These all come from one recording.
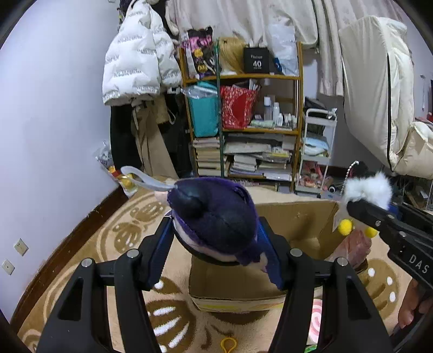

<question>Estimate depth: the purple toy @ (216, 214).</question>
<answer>7.4 cm</answer>
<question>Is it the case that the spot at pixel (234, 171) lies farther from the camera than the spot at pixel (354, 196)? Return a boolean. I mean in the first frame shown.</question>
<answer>true</answer>
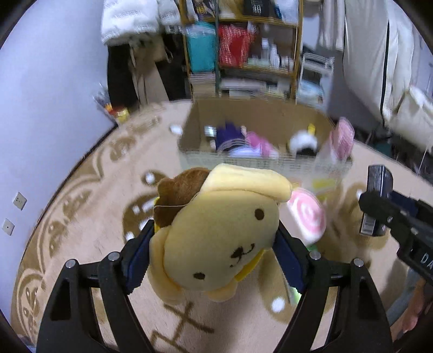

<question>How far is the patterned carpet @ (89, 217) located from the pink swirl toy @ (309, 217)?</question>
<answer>37.9 cm</answer>
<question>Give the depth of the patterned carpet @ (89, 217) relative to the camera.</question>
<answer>25.3 cm</answer>
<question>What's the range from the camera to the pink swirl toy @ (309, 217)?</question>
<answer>19.8 cm</answer>
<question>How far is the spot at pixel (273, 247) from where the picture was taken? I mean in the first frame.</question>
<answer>8.0 cm</answer>
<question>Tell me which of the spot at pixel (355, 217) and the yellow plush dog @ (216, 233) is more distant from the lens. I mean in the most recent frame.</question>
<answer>the spot at pixel (355, 217)</answer>
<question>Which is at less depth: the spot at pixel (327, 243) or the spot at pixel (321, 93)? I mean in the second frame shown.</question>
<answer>the spot at pixel (327, 243)</answer>
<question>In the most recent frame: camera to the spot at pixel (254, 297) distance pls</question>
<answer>18.1 cm</answer>
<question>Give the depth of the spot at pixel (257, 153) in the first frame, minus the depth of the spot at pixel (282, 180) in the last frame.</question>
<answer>94.6 cm</answer>
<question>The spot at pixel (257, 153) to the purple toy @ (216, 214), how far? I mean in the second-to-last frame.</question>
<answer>102.6 cm</answer>
